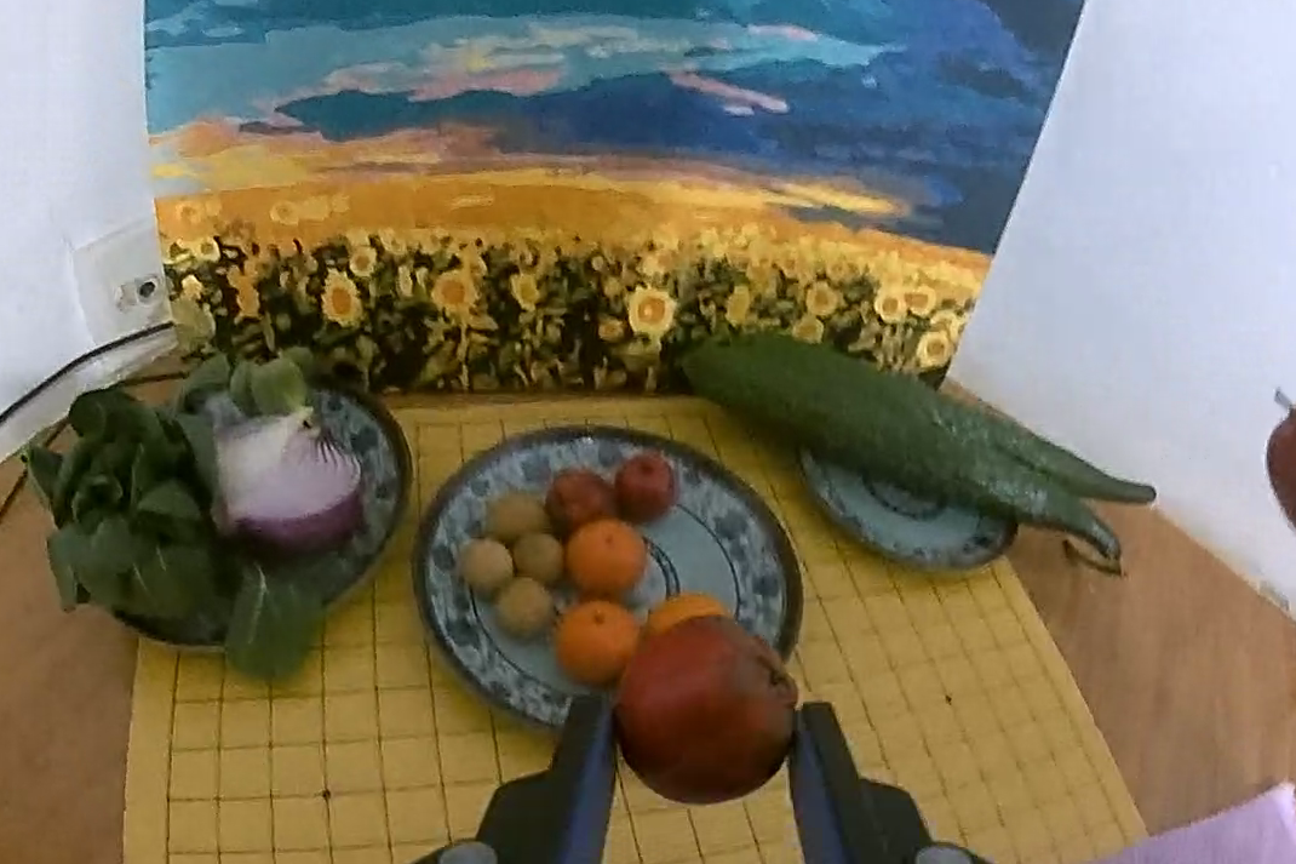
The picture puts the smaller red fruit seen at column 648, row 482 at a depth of 353 mm.
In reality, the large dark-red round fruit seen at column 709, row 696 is 28 mm wide.
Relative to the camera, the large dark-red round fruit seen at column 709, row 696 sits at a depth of 110 mm.
